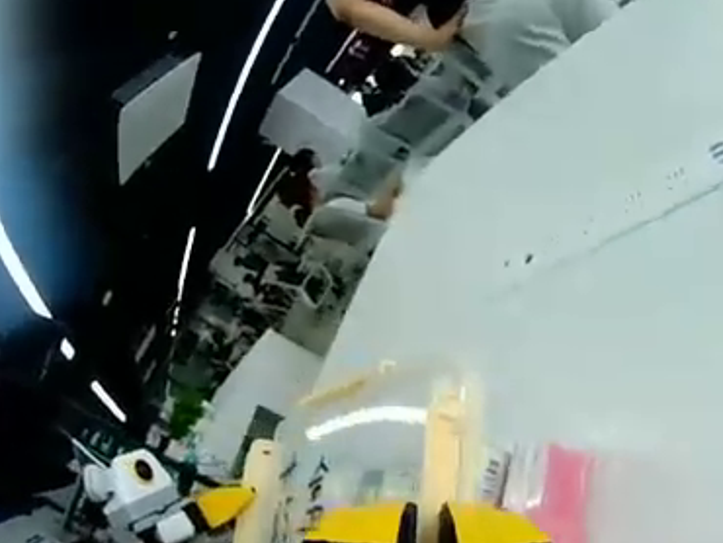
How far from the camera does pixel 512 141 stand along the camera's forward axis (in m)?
0.61

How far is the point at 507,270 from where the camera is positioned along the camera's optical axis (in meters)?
0.40

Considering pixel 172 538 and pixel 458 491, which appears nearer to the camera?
pixel 458 491

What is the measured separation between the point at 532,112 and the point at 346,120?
4.67 meters

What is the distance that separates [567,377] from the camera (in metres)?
0.24

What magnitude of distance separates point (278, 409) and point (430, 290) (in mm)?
1724

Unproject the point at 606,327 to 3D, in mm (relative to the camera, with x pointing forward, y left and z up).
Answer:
(238, -163, -35)

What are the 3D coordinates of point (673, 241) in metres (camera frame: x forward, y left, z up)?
(0.220, -0.207, 0.027)

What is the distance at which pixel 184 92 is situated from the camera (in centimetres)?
336.0

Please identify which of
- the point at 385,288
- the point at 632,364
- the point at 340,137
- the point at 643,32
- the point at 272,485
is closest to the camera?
the point at 632,364

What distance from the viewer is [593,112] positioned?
0.43 meters

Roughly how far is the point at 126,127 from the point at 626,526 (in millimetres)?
3644

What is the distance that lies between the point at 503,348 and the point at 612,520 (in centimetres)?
18.8

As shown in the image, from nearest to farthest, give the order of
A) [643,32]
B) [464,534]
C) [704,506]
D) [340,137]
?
[464,534]
[704,506]
[643,32]
[340,137]

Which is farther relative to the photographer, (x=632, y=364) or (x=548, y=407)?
(x=548, y=407)

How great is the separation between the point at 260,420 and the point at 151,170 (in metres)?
3.31

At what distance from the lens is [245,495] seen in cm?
29.5

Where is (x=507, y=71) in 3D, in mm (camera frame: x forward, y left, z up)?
(1038, -394, 591)

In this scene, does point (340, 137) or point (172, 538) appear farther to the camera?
point (340, 137)

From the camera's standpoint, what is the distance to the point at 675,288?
0.20m

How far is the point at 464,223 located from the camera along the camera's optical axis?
575 millimetres

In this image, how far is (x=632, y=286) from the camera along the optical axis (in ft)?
0.77

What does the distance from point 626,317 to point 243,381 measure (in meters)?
2.19
